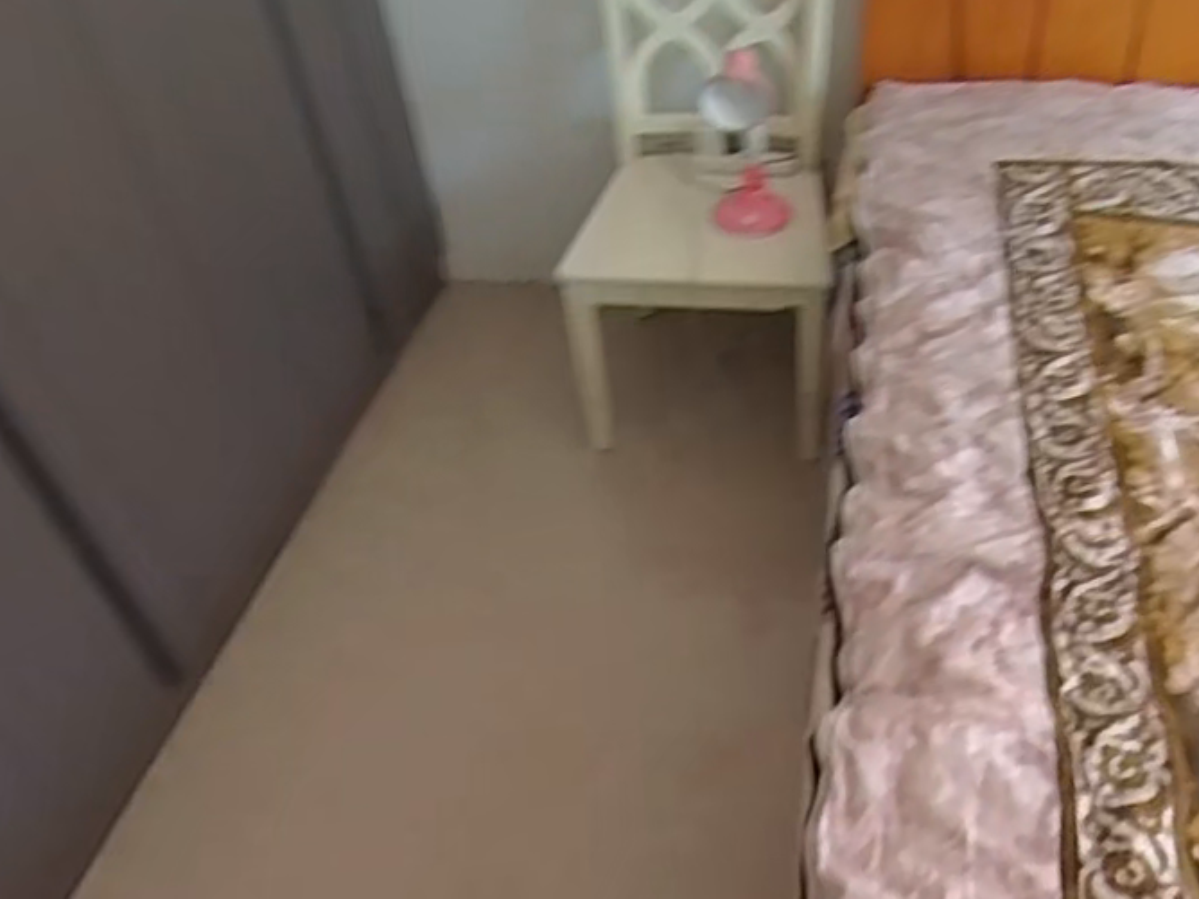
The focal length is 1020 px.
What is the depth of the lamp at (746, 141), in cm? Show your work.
Opposite edges: (729, 50), (757, 237)
Physical span ~ 32.7 cm
Span in pixels = sqrt((757 - 729)**2 + (237 - 50)**2) = 189 px
Distance = focal length * physical span / span in pixels = 1020 * 32.7 / 189 = 176.5 cm
